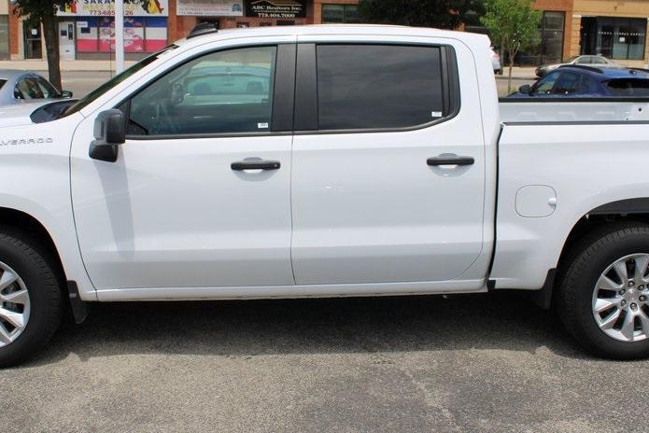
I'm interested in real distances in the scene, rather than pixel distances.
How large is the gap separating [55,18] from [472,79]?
14259 millimetres

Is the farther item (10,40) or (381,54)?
(10,40)

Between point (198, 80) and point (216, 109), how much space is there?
0.20 metres

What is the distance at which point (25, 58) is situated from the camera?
47.4 meters

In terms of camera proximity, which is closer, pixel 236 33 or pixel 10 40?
pixel 236 33

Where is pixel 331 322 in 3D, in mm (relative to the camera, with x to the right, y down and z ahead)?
(51, 715, 5384)

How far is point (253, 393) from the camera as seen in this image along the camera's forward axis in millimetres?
4301

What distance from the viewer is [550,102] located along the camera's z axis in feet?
19.3

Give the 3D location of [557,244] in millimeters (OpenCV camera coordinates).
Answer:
(1339, 157, 4574)

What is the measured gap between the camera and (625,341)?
4708 mm

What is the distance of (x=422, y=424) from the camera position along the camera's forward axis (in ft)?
13.0

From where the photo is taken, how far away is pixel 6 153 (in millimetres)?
4334

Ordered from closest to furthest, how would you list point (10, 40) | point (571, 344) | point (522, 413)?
point (522, 413)
point (571, 344)
point (10, 40)

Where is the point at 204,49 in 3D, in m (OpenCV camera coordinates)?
(-0.68, -0.95, 4.47)

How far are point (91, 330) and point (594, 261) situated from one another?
3.18m

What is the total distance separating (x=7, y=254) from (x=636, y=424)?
3.44 metres

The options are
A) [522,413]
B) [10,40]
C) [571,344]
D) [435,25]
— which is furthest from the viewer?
[10,40]

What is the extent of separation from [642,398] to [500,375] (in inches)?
29.6

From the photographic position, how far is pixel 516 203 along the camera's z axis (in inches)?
178

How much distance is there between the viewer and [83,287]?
4502 mm

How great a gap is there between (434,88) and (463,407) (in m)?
1.78

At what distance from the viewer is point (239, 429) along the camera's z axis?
3916 millimetres
